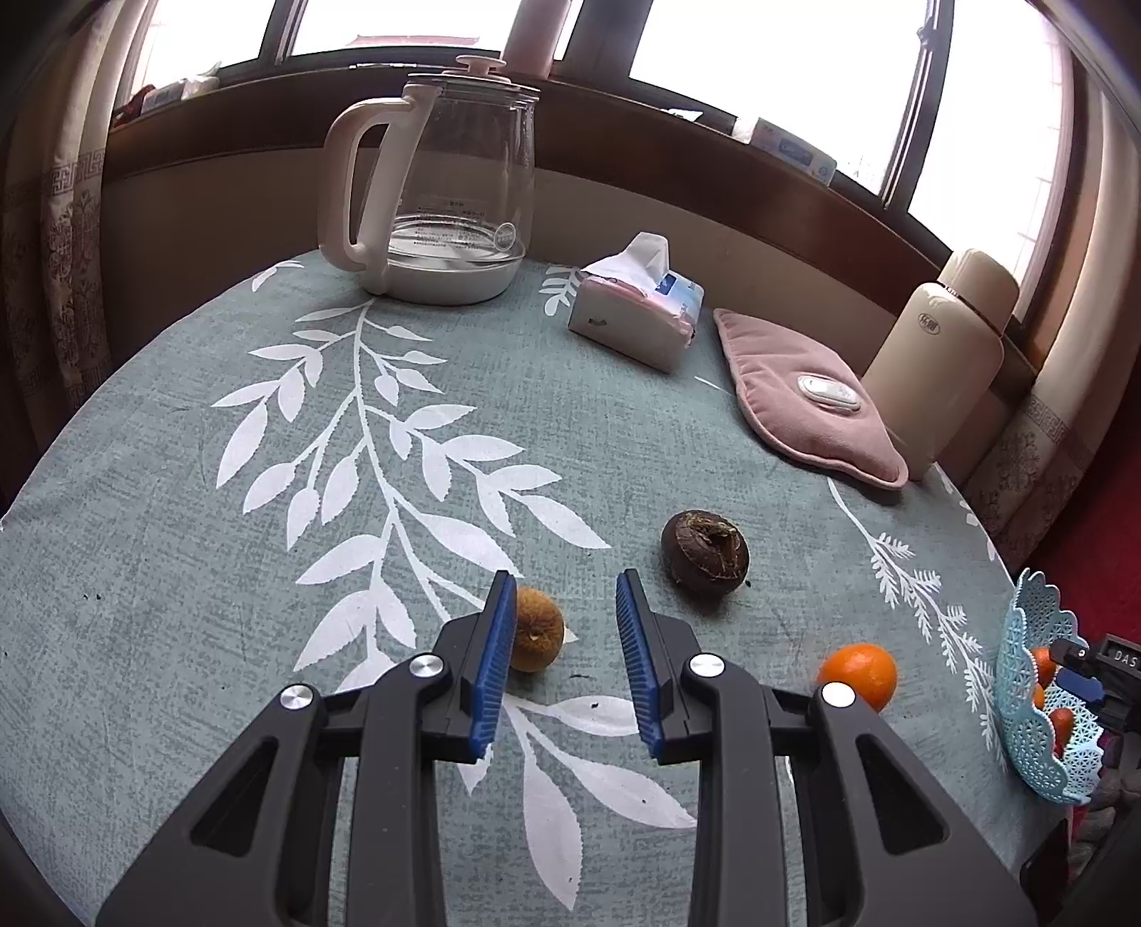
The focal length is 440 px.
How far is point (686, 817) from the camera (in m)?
0.110
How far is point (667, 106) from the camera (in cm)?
46.1
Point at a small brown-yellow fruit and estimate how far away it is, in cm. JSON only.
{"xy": [536, 648], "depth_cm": 13.0}
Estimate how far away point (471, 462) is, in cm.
20.3
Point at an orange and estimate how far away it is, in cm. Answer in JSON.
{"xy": [865, 667], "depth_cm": 13.7}
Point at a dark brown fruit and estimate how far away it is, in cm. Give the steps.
Position in the image: (703, 548)
Edge pixels: (686, 588), (722, 517)
Apparent span = sqrt((722 - 686)^2 + (588 - 517)^2) = 80 px
Real span: about 3.4 cm
Depth = focal length * real span / apparent span = 440 * 3.4 / 80 = 18.7 cm
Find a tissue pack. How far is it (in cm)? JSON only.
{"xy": [635, 307], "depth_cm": 30.7}
